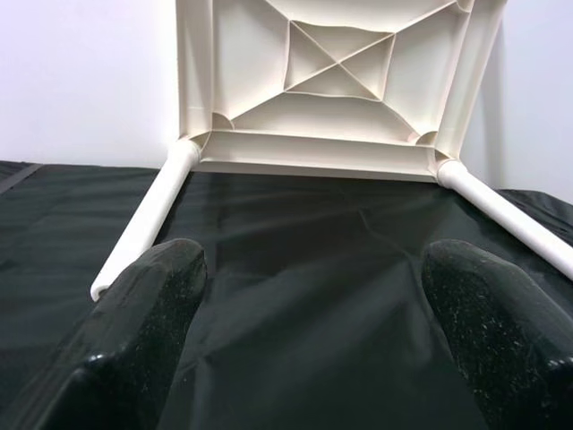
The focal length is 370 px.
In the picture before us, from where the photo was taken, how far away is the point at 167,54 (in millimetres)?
507

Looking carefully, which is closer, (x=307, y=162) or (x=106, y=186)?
(x=106, y=186)

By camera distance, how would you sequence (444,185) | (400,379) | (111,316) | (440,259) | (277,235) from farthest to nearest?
(444,185) → (277,235) → (400,379) → (440,259) → (111,316)

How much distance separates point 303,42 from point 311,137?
0.134 metres

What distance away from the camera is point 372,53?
53.5 centimetres

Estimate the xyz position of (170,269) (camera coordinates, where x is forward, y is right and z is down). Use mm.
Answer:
(78, -25, 12)

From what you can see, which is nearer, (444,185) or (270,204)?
(270,204)

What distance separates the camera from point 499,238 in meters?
0.462

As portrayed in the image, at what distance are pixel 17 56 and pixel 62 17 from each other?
82 mm

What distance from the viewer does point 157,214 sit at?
377 millimetres

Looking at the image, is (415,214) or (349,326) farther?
(415,214)

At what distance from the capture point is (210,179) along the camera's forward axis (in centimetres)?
52.2

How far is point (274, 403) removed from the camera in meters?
0.214

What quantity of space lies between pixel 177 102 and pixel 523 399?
537 millimetres

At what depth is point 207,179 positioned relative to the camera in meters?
0.520

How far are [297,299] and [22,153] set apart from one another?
1.589 ft

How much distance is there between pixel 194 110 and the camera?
0.541 metres

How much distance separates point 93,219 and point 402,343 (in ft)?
1.064

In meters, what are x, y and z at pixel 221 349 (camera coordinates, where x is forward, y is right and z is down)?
(0.247, -0.046, 0.093)

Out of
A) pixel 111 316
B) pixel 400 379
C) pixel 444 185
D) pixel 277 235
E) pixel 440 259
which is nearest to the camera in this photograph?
pixel 111 316

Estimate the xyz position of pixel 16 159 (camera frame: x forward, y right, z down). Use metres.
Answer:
(0.533, -0.401, -0.078)

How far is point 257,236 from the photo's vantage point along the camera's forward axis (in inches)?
15.53

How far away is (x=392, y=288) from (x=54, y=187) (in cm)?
41.2
